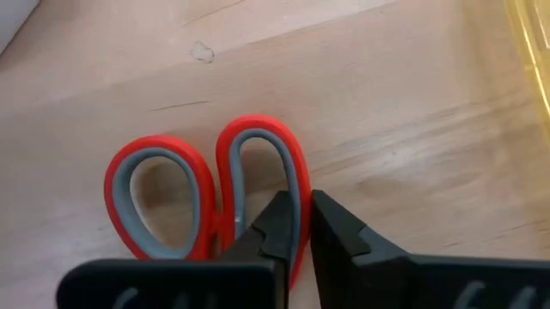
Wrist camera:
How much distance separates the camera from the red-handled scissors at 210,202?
10.0 centimeters, roughly.
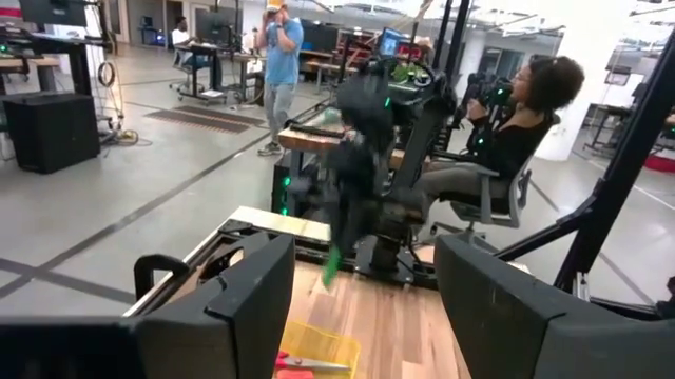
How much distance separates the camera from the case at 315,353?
53.4 centimeters, roughly.
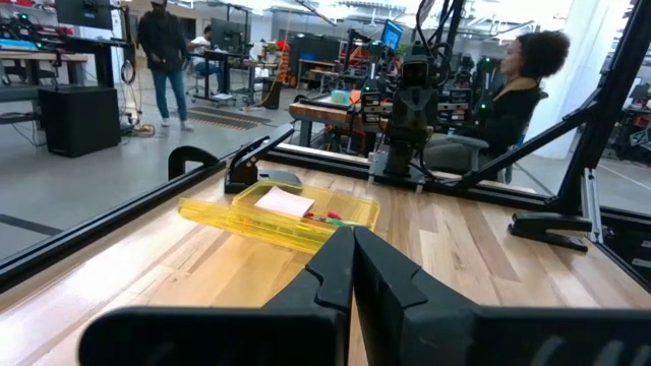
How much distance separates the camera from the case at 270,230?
45.5 centimeters, roughly.
